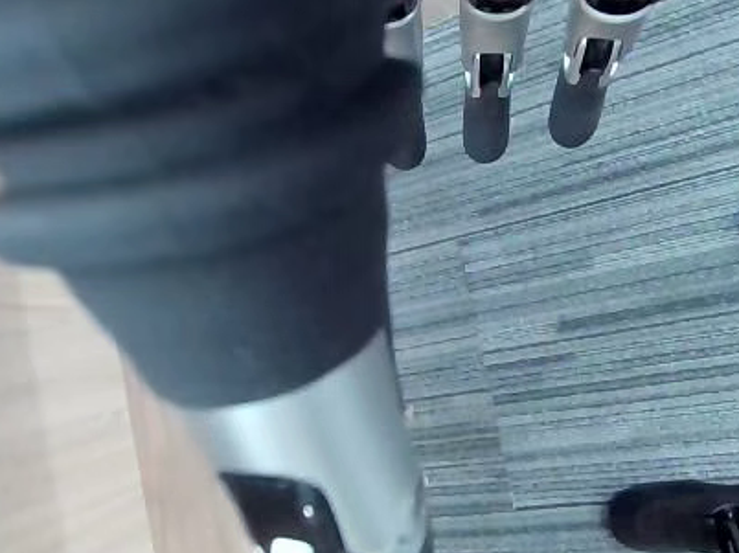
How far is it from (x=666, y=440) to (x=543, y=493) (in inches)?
5.68

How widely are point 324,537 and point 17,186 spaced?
3.8 cm

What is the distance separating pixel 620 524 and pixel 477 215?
363 mm

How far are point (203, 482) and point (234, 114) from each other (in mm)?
750

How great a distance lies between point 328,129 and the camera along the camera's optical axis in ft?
0.13

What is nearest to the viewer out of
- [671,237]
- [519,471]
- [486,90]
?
[486,90]

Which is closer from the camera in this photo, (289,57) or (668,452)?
(289,57)

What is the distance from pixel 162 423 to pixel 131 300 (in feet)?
2.50

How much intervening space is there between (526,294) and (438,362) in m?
0.13

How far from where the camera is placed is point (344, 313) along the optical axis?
1.83 inches

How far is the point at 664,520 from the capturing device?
0.52 meters

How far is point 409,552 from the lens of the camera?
59mm

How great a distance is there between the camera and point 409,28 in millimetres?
121

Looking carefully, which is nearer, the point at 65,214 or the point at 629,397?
the point at 65,214

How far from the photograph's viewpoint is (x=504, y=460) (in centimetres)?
61.7

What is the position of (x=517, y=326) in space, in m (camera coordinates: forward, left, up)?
(0.607, -0.164, -0.055)

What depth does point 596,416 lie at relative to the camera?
1.872 ft

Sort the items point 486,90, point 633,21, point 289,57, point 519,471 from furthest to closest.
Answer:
point 519,471, point 486,90, point 633,21, point 289,57

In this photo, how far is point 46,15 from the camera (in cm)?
3.4

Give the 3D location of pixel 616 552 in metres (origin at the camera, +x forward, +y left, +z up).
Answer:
(0.562, -0.260, -0.291)

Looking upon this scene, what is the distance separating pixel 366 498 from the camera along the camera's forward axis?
5.3 centimetres

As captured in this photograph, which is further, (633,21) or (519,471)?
(519,471)

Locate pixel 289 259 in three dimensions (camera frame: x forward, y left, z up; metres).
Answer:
(0.041, 0.006, 0.001)
